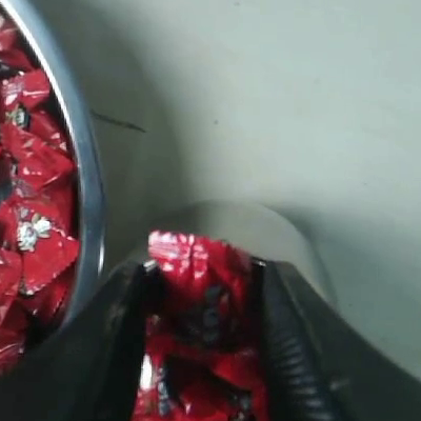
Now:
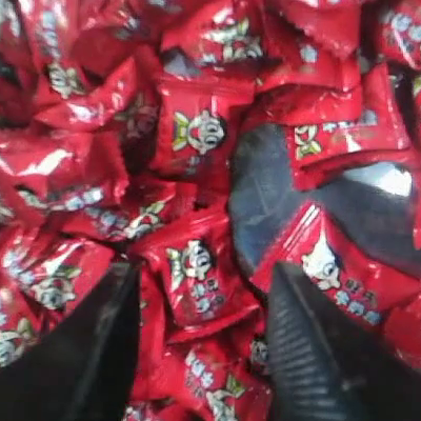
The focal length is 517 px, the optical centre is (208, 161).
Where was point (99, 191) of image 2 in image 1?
out of view
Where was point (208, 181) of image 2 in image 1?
out of view
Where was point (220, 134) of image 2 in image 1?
out of view
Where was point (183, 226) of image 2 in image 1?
out of view
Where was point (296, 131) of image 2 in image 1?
out of view
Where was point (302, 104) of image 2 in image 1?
out of view
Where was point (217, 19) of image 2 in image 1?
out of view
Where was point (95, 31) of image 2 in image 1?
out of view
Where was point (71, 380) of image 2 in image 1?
on the gripper
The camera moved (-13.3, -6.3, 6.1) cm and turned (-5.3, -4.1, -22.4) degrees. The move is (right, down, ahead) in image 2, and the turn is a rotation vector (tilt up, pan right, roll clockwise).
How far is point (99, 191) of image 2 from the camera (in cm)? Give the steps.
Same point in image 1: out of view, so can't triangulate
Depth ≈ 14.2 cm
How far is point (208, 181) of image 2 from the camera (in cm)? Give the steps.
Same point in image 1: out of view, so can't triangulate
Depth ≈ 15.3 cm
